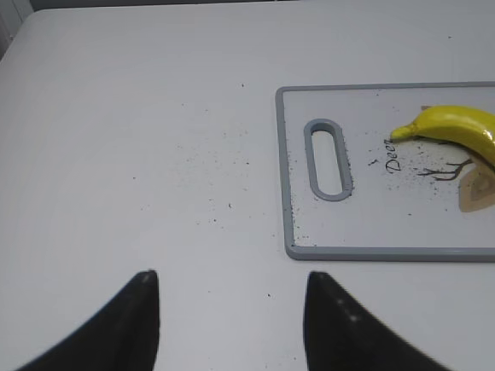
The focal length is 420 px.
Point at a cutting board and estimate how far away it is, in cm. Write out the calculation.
Location: (391, 212)
Endpoints: (281, 172), (468, 172)
Span in pixels = 468 - 281 = 187 px
Physical span ≈ 17.8 cm
Distance from the camera = focal length * physical span / span in pixels = 420 * 17.8 / 187 = 40.0 cm
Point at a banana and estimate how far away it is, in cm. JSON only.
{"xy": [467, 127], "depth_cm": 40.7}
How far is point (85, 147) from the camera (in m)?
0.464
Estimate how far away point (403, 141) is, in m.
0.437
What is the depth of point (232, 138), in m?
0.461
